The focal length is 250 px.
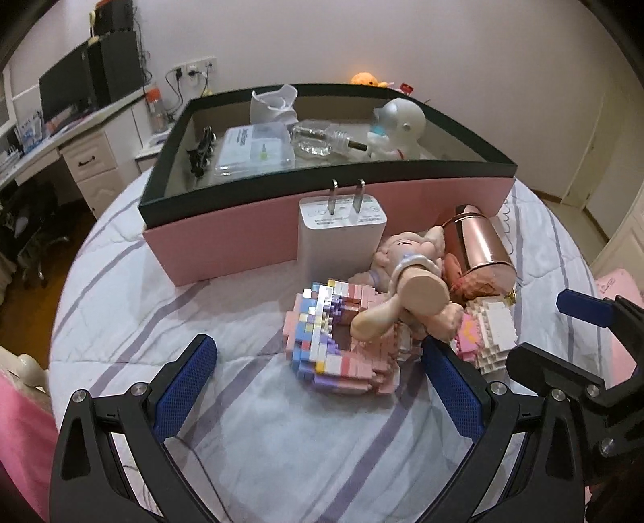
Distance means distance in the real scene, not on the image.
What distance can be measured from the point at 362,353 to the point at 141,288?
0.429 ft

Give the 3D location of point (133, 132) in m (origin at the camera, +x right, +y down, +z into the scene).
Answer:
(-0.840, -0.607, 0.793)

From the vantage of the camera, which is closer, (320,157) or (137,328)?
(137,328)

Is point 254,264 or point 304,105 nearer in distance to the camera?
point 254,264

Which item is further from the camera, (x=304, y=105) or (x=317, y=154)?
(x=304, y=105)

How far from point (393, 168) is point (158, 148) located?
1.16 meters

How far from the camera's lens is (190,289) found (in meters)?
0.13

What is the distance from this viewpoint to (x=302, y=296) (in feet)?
0.36

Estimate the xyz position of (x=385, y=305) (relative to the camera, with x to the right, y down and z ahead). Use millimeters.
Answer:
(25, 15, 86)

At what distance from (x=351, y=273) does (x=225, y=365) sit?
80 millimetres

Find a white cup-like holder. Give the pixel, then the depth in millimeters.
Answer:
(272, 105), 239 millimeters

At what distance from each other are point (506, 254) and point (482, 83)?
172.9 cm

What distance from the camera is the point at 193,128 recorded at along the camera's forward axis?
23.5 cm

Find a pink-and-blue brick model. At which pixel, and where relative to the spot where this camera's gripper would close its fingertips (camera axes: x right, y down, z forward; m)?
(334, 342), offset (0.008, -0.004, -0.036)

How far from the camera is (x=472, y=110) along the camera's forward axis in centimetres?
115.1

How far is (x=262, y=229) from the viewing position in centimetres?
12.2

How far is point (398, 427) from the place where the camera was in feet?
0.29

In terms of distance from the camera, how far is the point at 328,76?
1.01 meters

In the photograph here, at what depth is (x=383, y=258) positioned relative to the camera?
0.12 metres
